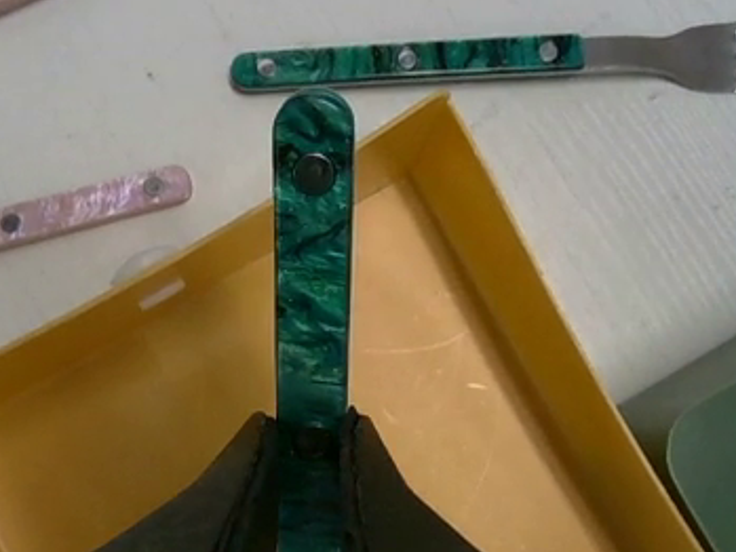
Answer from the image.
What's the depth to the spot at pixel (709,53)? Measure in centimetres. Roughly 29.1 centimetres.
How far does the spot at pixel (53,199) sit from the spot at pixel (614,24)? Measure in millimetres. I'd say 198 millimetres.
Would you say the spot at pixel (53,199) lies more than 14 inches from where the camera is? Nope.
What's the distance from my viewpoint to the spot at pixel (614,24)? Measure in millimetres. The spot at pixel (614,24) sits about 293 millimetres away.
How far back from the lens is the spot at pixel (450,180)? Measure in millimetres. Somewhere near 247 millimetres.
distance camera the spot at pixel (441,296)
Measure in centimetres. I'd estimate 27.2 centimetres.
